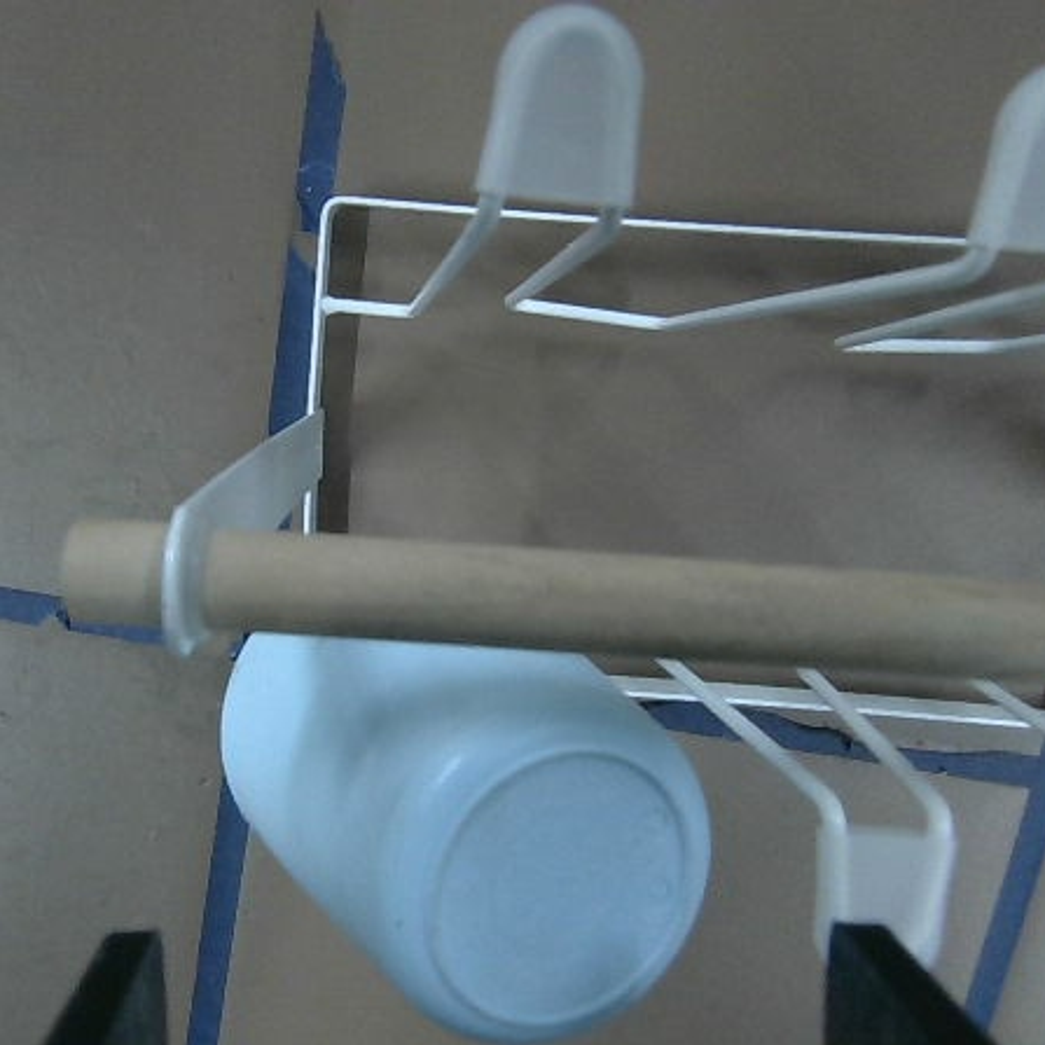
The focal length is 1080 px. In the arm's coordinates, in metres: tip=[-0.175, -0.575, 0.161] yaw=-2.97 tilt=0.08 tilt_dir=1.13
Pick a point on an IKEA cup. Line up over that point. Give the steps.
IKEA cup: at (475, 866)
Going straight down, the gripper lands at: (491, 960)
Offset right in the image ≈ -0.002 m
Offset up in the image ≈ 0.016 m
Image right, in the arm's axes = (cos(yaw), sin(yaw)) = (cos(-2.97), sin(-2.97)) = (-0.985, -0.171)
Image up, in the arm's axes = (-sin(yaw), cos(yaw)) = (0.171, -0.985)
Move = offset right × image right + offset up × image up = -0.002 × (-0.985, -0.171) + 0.016 × (0.171, -0.985) = (0.005, -0.015) m
Target = tip + move = (-0.175, -0.575) + (0.005, -0.015) = (-0.170, -0.590) m
Length of the move = √(0.005² + (-0.015)²) = 0.016 m
Lined up before moving (within 0.02 m)? 0.016 < 0.02, so yes
